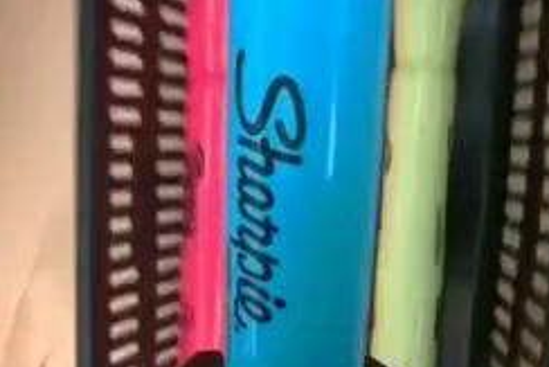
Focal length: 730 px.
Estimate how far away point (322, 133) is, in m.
0.069
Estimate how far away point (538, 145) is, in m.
0.165
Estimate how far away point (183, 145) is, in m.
0.206
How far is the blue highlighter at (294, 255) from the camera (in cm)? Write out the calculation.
Actual span ≈ 1.5 cm
Edges: (228, 254), (374, 258)
Apparent span = √((374 - 228)² + (258 - 254)²) = 146 px
Distance from the camera = focal length × actual span / apparent span = 730 × 1.5 / 146 = 7.5 cm
